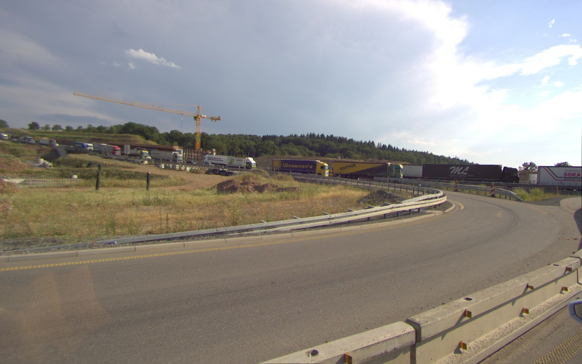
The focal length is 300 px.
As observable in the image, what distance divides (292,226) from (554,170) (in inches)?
2451

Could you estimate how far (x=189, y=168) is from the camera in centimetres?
7846

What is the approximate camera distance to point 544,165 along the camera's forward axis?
52.5 m

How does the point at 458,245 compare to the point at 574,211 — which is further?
the point at 574,211

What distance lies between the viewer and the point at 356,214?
11186 mm

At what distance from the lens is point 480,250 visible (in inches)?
272

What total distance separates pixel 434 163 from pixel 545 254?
60269 millimetres

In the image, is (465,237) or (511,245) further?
(465,237)

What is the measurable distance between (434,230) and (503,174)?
2267 inches

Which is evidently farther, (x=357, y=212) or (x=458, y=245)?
(x=357, y=212)

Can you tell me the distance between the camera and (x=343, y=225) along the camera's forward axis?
32.6 feet

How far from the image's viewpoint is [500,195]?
99.6 ft

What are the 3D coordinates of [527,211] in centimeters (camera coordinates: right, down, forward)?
(1298, 144, 1650)

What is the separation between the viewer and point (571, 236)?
899 centimetres

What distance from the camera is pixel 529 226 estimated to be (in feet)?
36.8

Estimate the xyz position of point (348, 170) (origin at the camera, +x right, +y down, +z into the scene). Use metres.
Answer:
(13.36, -3.08, 72.12)

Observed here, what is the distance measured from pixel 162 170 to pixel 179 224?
210 ft

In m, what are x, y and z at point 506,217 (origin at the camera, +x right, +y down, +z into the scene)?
(9.73, 1.47, 13.65)

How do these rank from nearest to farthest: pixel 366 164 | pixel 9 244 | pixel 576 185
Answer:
1. pixel 9 244
2. pixel 576 185
3. pixel 366 164

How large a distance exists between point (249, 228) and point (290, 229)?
1.21m

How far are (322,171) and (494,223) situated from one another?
2509 inches

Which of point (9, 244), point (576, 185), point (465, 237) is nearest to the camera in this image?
point (9, 244)

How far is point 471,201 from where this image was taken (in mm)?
23563
